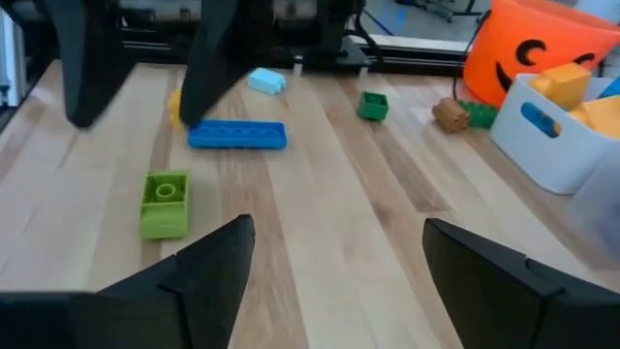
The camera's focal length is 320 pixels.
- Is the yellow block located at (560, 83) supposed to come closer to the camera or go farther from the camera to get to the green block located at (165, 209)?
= closer
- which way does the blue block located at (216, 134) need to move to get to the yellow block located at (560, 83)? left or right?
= right
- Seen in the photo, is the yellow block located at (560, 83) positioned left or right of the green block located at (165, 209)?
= right
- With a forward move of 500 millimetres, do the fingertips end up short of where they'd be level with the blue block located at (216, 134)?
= No.
